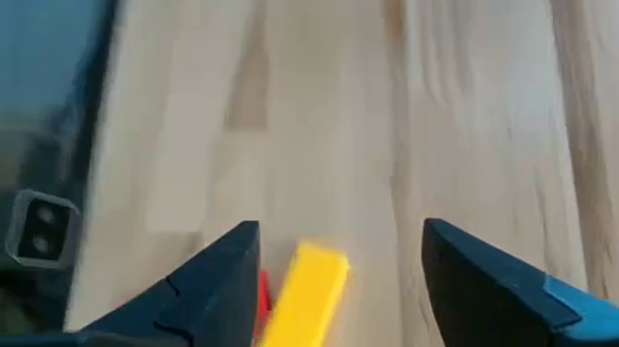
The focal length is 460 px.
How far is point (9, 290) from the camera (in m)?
0.335
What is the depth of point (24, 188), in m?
0.290
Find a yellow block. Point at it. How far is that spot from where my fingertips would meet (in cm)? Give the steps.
Where the fingertips would meet: pixel (347, 237), depth: about 10.9 cm
Yellow block: pixel (317, 271), depth: about 26.0 cm
Forward = object depth - fingertip depth = 26.0 - 10.9 = 15.1 cm
Right of the fingertips: about -0.3 cm
Down from the fingertips: about 4.5 cm
Total distance = sqrt(forward^2 + right^2 + down^2) = sqrt(15.1^2 + (-0.3)^2 + 4.5^2) = 15.8 cm
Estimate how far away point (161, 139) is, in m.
0.331
